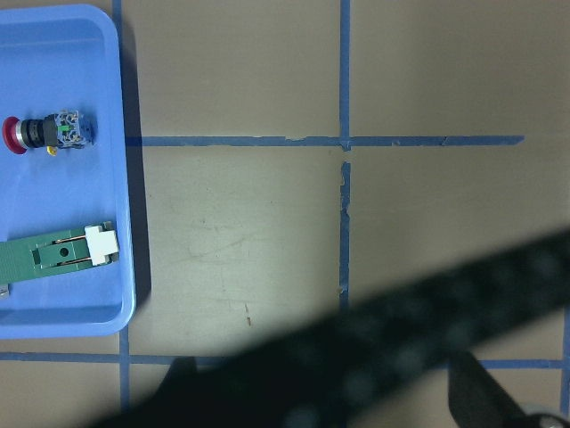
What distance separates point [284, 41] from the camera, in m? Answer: 0.43 meters.
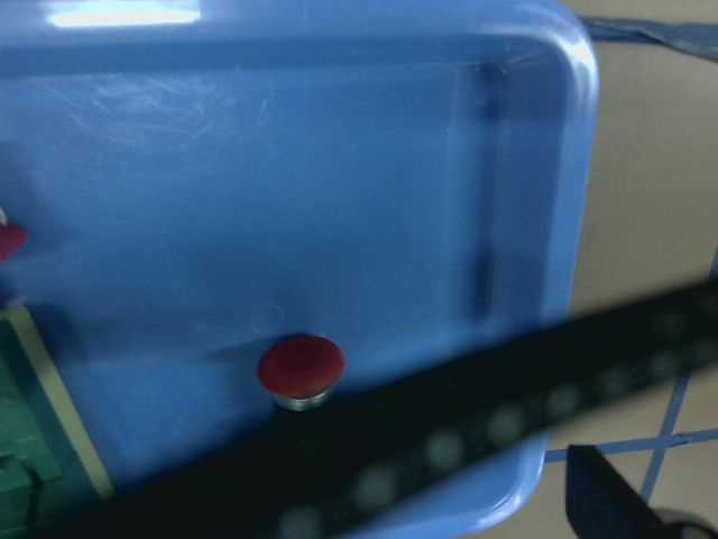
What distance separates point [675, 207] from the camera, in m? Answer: 0.25 meters.
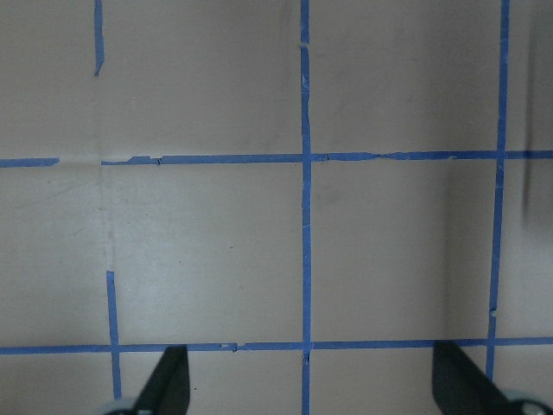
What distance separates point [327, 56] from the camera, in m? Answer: 0.47 meters.
